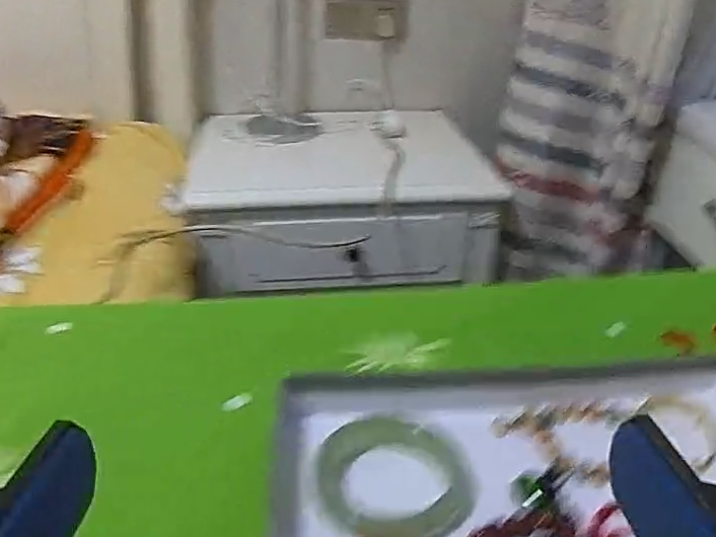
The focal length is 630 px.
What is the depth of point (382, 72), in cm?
128.8
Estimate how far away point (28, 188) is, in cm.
89.9
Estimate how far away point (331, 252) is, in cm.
100.8
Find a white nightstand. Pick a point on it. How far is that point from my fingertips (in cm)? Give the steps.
Where the fingertips would meet: at (351, 414), depth: about 13.1 cm
White nightstand: at (436, 231), depth: about 102.6 cm
Ahead = object depth - fingertip depth = 102.6 - 13.1 = 89.5 cm
Right of the fingertips: about 13.8 cm
Down from the fingertips: about -6.7 cm
Straight-line distance = sqrt(ahead^2 + right^2 + down^2) = sqrt(89.5^2 + 13.8^2 + (-6.7)^2) = 90.8 cm
